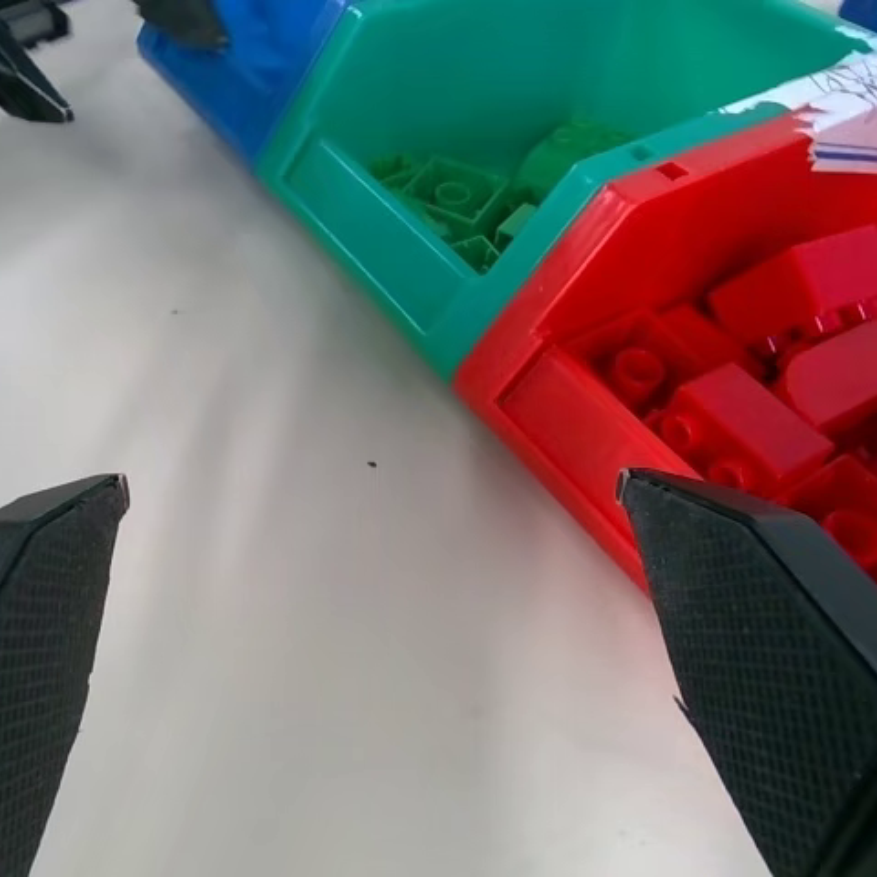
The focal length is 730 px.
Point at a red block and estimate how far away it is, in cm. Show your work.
Pixel: (801, 291)
Opposite edges: (791, 249), (818, 331)
Span in pixels = sqrt((818 - 791)**2 + (331 - 249)**2) = 86 px
Real span ~ 2.5 cm
Distance from the camera = focal length * real span / span in pixels = 730 * 2.5 / 86 = 21.2 cm
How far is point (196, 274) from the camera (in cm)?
28.1
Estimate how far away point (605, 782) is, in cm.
16.6
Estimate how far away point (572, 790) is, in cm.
16.6
